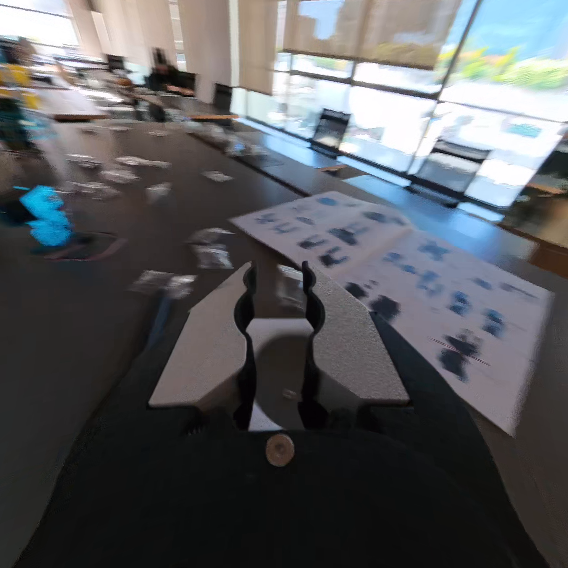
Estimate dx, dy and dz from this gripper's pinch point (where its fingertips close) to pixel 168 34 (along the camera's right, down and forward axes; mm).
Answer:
(-2256, -4882, 4516)

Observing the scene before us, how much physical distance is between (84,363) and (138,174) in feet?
1.450

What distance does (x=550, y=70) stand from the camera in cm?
206.6

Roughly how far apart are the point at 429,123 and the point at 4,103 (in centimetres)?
362.1

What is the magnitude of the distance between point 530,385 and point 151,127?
105.6 centimetres

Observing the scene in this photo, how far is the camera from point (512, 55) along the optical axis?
85.79 inches

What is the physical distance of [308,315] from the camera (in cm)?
11.0

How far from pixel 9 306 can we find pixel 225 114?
10.403ft

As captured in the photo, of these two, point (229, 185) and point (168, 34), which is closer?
point (229, 185)

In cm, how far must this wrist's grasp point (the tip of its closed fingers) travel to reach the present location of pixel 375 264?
23.8

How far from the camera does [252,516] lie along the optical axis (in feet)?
0.136

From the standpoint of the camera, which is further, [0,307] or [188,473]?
[0,307]

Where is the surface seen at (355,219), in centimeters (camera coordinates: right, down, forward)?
(13.0, -11.6, 43.1)

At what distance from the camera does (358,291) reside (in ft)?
0.990

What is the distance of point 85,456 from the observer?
2.08 inches

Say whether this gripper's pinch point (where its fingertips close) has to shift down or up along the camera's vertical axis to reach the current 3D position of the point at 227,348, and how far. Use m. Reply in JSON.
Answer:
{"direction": "down", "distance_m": 0.034}

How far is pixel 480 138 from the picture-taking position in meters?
2.559

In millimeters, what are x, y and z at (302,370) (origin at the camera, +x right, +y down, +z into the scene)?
(17, 79, 217)

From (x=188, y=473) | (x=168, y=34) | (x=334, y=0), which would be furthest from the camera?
(x=168, y=34)

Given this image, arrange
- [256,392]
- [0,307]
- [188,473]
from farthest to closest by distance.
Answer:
[0,307] → [256,392] → [188,473]

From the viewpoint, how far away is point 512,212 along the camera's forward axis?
2.130 meters

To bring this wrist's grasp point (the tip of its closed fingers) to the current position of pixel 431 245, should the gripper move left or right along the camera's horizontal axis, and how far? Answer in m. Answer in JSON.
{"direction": "right", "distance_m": 0.257}

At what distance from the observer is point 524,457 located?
18.4cm

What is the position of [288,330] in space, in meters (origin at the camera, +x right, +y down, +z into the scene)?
(0.005, 0.046, 0.235)

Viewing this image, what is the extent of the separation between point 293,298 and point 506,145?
135.44 inches

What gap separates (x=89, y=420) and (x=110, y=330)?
80 mm

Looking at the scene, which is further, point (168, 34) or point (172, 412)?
point (168, 34)
